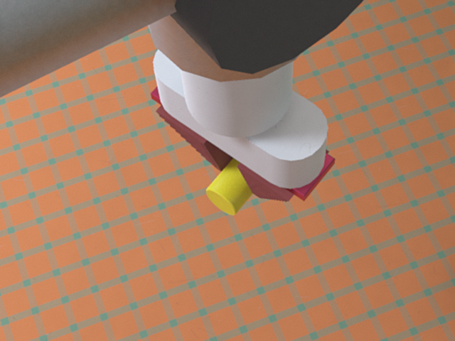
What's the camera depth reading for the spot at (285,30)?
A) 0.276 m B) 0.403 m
A) 0.276 m
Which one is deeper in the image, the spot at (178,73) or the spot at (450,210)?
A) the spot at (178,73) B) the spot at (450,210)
B) the spot at (450,210)
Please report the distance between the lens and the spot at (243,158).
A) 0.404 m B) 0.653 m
A) 0.404 m
